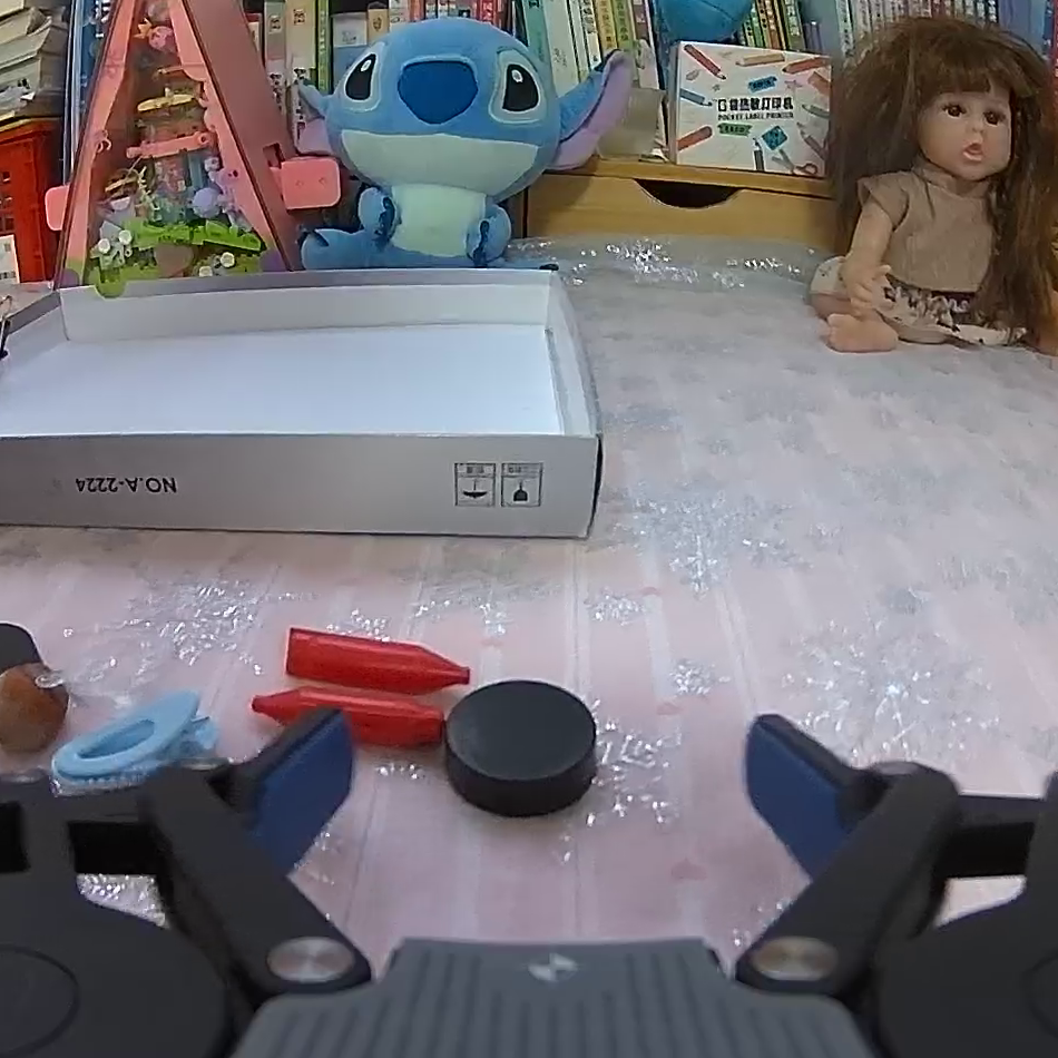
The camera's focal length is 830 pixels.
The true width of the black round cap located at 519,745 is 3.2 cm.
